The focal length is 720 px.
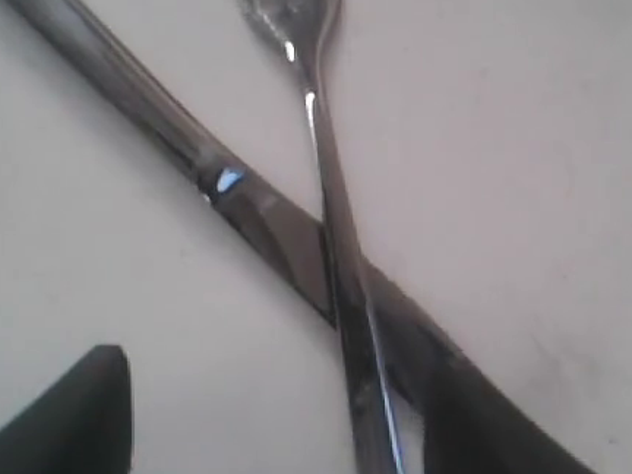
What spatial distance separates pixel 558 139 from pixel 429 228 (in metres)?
0.037

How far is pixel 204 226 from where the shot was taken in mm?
153

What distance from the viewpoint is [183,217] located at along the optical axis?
0.501 feet

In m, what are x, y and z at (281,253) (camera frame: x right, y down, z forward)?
(-0.007, 0.004, 0.151)

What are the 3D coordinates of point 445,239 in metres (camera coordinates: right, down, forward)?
(0.029, 0.001, 0.161)

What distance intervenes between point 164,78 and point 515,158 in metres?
0.079

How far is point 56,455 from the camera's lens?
3.63 inches

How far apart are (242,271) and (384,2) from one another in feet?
0.218

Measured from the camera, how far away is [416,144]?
0.526ft

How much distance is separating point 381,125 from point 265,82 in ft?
0.088

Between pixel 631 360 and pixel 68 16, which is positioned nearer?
pixel 68 16

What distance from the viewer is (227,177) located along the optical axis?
5.90 inches

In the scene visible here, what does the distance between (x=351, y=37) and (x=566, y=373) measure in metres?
0.090

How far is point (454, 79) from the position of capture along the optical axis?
0.532 ft

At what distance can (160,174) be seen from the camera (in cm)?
15.2

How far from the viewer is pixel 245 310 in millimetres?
154

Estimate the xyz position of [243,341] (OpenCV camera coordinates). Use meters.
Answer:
(-0.016, 0.023, 0.154)

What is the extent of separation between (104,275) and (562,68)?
0.112 meters

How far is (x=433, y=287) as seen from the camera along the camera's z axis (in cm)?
16.0
